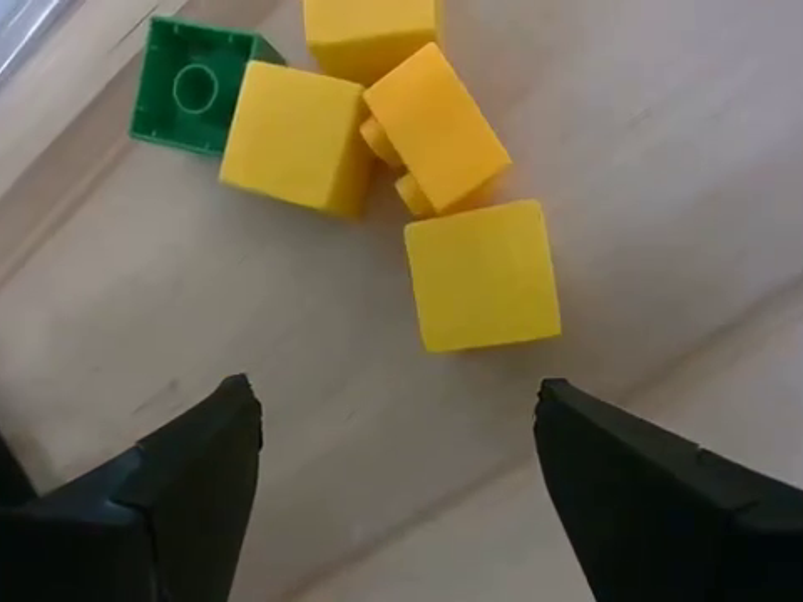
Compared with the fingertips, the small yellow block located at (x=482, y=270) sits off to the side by 1.8 cm right.
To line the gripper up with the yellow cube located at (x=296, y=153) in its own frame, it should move 2.3 cm left and 4.6 cm up.
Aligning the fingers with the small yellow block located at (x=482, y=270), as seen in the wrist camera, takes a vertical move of 2.3 cm up.
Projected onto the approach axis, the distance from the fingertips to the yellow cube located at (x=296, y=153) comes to 3.3 cm.
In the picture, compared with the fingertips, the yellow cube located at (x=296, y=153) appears higher.
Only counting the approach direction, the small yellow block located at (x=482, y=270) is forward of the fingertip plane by 1.7 cm.
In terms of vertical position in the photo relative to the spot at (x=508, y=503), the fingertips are further up.
